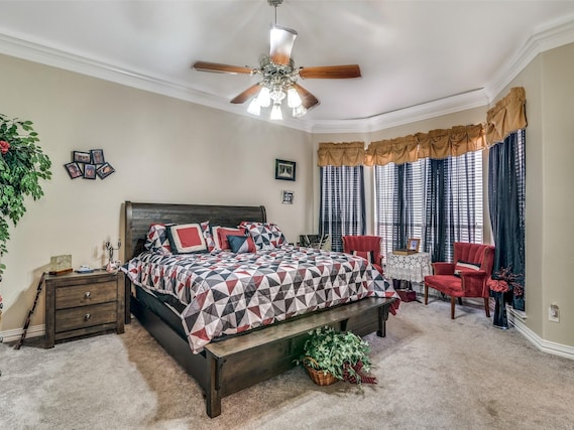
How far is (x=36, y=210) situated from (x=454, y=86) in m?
5.17

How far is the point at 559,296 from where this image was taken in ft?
9.11

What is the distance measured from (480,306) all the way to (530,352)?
1460mm

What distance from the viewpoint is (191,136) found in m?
4.11

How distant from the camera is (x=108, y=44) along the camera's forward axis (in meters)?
3.05

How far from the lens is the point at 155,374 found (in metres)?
2.33

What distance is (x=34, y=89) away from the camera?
9.98 ft

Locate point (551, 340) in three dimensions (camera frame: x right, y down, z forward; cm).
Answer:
(244, 116, 278)

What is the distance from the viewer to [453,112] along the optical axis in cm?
446

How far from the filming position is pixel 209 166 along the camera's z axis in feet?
14.0

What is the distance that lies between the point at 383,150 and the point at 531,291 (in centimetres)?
288

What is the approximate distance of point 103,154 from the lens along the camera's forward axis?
3412mm

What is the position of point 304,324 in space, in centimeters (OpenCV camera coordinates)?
(13, 85, 231)

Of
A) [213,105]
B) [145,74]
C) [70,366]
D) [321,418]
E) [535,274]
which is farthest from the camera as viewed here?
[213,105]

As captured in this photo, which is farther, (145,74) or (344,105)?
(344,105)

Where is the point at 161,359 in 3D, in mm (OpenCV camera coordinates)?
(-1083, 1248, 2570)

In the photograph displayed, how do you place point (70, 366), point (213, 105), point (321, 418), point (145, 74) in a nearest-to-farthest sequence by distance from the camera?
point (321, 418)
point (70, 366)
point (145, 74)
point (213, 105)

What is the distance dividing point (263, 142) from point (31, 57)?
2.93m

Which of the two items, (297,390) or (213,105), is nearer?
(297,390)

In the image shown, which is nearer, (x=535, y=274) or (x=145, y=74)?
(x=535, y=274)

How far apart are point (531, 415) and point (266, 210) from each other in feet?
12.5

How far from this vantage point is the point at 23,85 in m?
2.99

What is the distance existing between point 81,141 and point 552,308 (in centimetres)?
507
